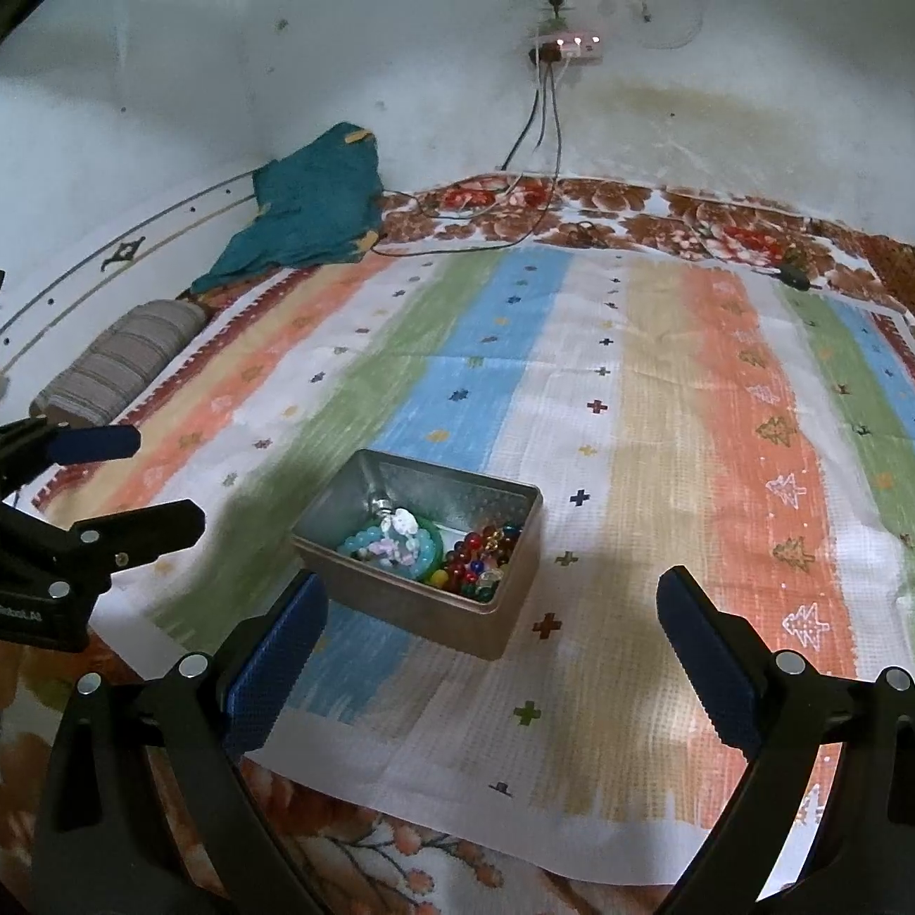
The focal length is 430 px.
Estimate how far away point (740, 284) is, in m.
0.61
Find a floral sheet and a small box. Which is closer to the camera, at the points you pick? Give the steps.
Floral sheet: at (858, 455), depth ≈ 33.7 cm
Small box: at (459, 500), depth ≈ 29.9 cm
Compare the depths: 29.9 < 33.7
Closer to the camera: small box
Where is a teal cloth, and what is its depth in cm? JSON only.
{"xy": [318, 198], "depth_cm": 84.2}
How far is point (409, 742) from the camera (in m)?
0.19
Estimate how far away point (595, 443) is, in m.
0.37
